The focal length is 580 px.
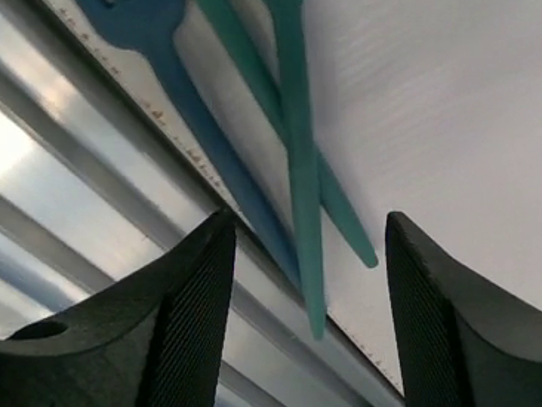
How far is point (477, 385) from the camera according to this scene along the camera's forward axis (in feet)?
0.219

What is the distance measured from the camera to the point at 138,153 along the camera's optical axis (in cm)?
16.1

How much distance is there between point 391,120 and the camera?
0.554 ft

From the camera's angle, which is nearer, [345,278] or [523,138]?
[523,138]

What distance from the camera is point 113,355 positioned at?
0.067 metres

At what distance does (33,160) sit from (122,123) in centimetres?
2.6

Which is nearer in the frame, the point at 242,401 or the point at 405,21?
the point at 405,21

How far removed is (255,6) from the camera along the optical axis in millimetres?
137

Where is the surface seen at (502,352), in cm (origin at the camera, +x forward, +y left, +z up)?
(6.1, -2.5, -1.6)

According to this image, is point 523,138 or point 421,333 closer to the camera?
point 421,333

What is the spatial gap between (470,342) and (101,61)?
110mm

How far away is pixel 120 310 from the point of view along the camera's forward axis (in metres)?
0.087

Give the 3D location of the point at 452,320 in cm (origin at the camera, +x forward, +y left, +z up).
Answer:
(8.0, -2.5, -1.6)

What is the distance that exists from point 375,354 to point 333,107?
0.137 meters

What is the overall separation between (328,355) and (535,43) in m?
0.153

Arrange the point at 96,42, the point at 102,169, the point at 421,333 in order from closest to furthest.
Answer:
1. the point at 421,333
2. the point at 96,42
3. the point at 102,169

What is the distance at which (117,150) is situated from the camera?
160mm

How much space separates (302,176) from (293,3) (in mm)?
54

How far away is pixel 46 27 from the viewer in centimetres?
13.5

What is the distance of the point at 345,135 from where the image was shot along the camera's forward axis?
17.0 cm

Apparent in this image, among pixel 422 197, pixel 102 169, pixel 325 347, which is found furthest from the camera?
pixel 325 347

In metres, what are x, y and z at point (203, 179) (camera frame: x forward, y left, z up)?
(0.175, 0.020, 0.007)

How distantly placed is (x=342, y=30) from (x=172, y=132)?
0.175 feet
